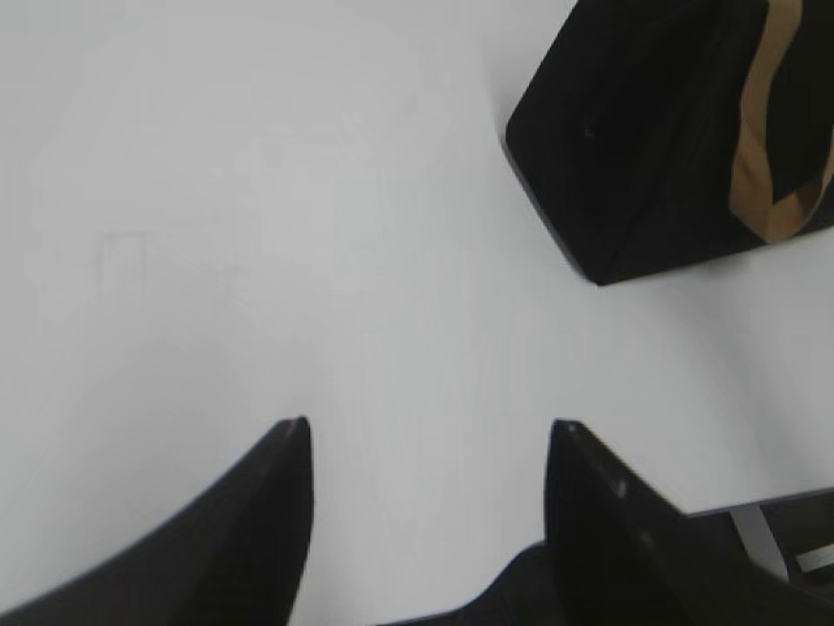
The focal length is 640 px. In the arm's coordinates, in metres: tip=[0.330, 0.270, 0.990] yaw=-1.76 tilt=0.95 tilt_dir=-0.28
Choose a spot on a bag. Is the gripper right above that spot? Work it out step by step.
Bag: pixel (665, 145)
Going straight down, the gripper lands at: (365, 617)
Error right in the image ~ 0.129 m
Error up in the image ~ 0.198 m
Image right, in the arm's axes = (cos(yaw), sin(yaw)) = (cos(-1.76), sin(-1.76)) = (-0.188, -0.982)
Image up, in the arm's axes = (-sin(yaw), cos(yaw)) = (0.982, -0.188)
Move = error right * image right + error up * image up = 0.129 * (-0.188, -0.982) + 0.198 * (0.982, -0.188) = (0.170, -0.164) m
Goal = tip + move = (0.330, 0.270) + (0.170, -0.164) = (0.500, 0.106) m
Distance to move = sqrt(0.170**2 + (-0.164)**2) = 0.236 m
Lined up (within 0.02 m)? 0.236 >= 0.02, so no
